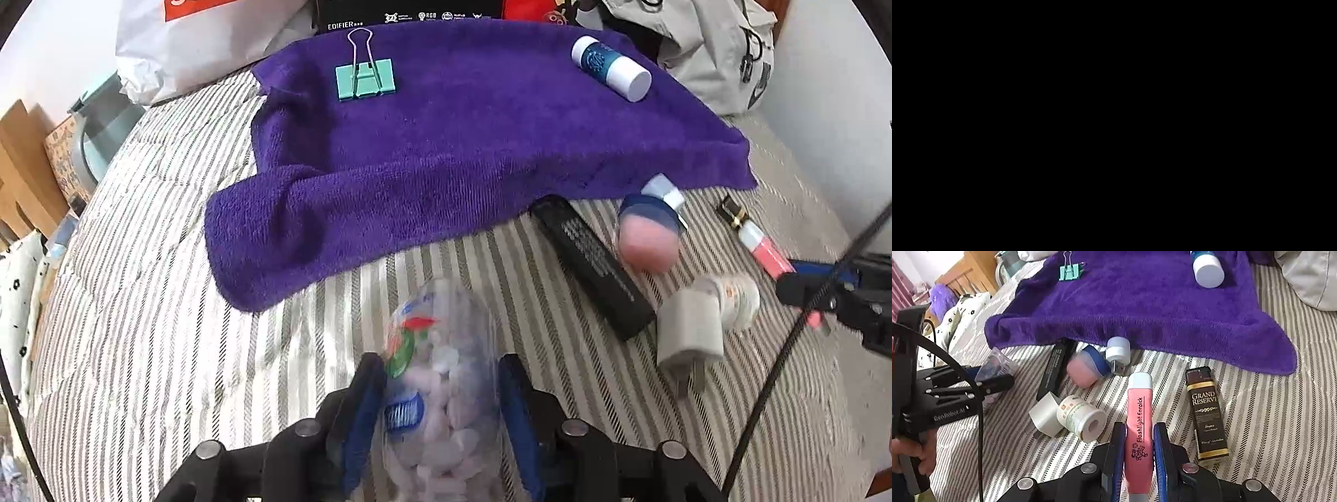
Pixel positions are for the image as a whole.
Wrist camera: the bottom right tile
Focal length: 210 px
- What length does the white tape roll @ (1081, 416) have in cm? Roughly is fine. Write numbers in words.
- Four centimetres.
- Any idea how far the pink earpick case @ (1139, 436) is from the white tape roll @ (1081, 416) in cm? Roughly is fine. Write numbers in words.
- Six centimetres.
